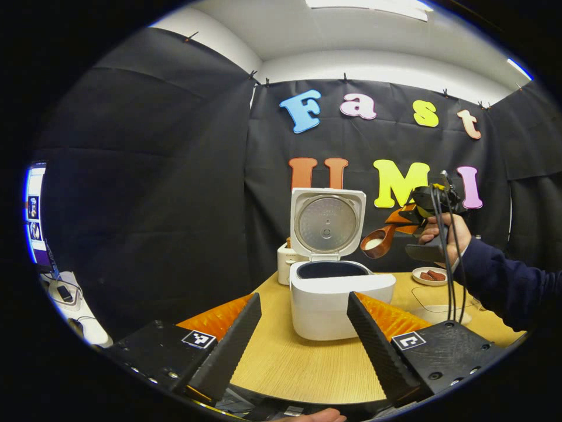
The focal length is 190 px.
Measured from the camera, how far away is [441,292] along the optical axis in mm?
454

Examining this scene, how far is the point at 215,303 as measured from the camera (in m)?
0.824

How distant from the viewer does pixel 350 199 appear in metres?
0.529

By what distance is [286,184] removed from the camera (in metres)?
1.032

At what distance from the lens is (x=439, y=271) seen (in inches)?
24.12

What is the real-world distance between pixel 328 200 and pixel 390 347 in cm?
49.9

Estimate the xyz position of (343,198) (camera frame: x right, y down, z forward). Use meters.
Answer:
(0.186, -0.041, 0.529)

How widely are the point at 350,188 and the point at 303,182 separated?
26.3cm

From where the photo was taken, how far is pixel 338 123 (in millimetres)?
973

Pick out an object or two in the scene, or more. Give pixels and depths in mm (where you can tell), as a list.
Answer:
- wooden spoon (380, 240)
- white rice cooker (342, 298): 284 mm
- white chopstick holder (287, 261)

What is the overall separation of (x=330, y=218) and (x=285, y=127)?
2.681 feet

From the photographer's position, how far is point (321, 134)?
1.005 m

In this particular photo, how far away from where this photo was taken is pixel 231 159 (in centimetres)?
96.3

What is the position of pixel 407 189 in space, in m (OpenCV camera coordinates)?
(0.687, -0.140, 0.851)

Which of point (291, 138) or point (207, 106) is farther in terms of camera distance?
point (291, 138)

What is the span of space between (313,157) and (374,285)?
2.897 ft

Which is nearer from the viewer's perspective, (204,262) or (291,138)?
(204,262)

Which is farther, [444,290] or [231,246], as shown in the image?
[231,246]
